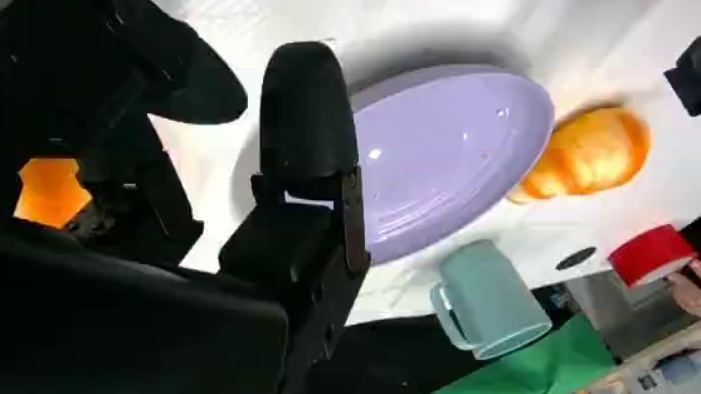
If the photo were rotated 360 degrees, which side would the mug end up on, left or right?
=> right
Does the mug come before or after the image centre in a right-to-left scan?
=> before
